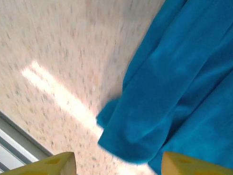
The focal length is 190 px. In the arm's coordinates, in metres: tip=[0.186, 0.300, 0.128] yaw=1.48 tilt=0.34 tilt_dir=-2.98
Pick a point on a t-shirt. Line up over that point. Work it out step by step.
T-shirt: pixel (129, 138)
Where the gripper would land: (126, 113)
Offset right in the image ≈ 0.003 m
Offset up in the image ≈ -0.025 m
Image right, in the arm's axes = (cos(yaw), sin(yaw)) = (cos(1.48), sin(1.48)) = (0.091, 0.996)
Image up, in the arm's axes = (-sin(yaw), cos(yaw)) = (-0.996, 0.091)
Move = offset right · image right + offset up · image up = 0.003 · (0.091, 0.996) + (-0.025) · (-0.996, 0.091) = (0.025, 0.001) m
Goal = tip + move = (0.186, 0.300) + (0.025, 0.001) = (0.211, 0.301) m
Distance to move = √(0.025² + 0.001²) = 0.025 m
Lined up before the move (within 0.02 m)? 0.025 ≥ 0.02, so no
